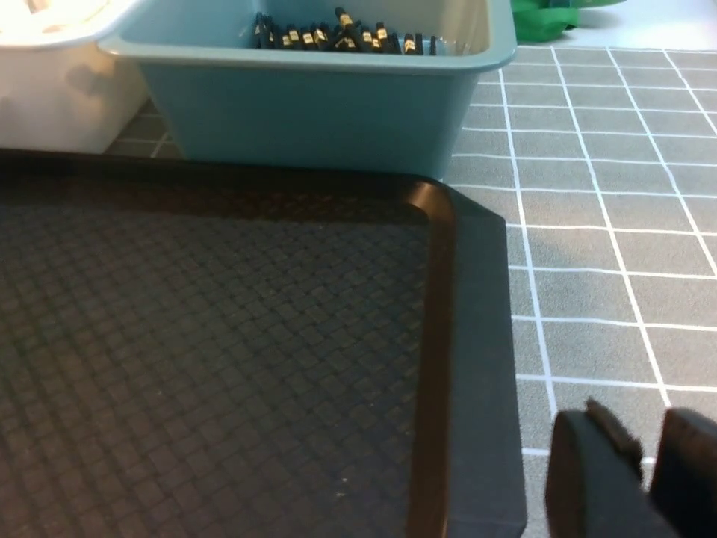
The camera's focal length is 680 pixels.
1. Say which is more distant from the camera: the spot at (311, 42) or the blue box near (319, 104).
The spot at (311, 42)
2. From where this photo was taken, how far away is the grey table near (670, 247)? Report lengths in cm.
37.1 centimetres
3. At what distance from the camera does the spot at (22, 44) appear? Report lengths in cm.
36.2 centimetres
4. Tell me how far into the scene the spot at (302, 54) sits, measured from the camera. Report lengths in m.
0.358 metres
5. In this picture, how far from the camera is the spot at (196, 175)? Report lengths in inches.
16.4 inches
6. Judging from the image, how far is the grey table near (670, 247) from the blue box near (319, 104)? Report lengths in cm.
21.0 centimetres
